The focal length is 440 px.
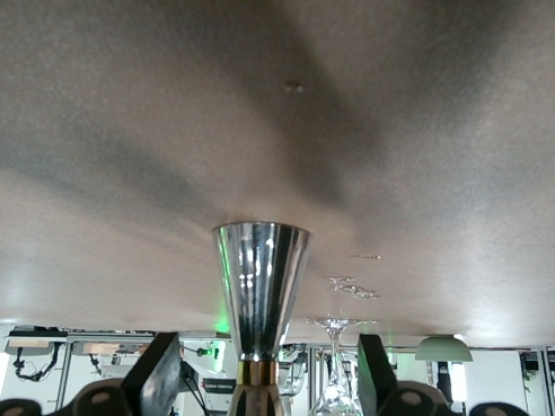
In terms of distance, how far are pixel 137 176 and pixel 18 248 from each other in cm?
13.1

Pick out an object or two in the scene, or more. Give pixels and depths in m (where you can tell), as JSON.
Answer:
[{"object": "steel jigger", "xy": [260, 266], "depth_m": 0.166}, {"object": "stemmed wine glass", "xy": [336, 404]}]

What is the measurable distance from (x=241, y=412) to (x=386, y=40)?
135 millimetres

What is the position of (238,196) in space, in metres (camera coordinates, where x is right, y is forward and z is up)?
(-0.012, 0.136, 0.004)

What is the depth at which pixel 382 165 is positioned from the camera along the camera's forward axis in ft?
0.359

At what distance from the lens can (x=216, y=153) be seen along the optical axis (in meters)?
0.106

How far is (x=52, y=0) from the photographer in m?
0.062

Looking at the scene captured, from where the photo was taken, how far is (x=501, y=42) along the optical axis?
0.215ft

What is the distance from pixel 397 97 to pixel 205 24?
37 millimetres

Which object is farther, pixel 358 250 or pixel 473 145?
pixel 358 250

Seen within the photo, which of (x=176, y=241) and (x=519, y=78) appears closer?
(x=519, y=78)

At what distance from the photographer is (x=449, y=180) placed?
0.118 meters

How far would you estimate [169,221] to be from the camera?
0.538 ft

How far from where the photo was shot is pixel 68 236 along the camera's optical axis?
0.190m

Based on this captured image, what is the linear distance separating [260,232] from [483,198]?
0.078 meters

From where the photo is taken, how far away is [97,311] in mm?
558

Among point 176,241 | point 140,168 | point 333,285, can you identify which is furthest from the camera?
point 333,285

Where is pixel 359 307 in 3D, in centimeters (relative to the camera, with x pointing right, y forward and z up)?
(8.1, 43.0, -9.8)
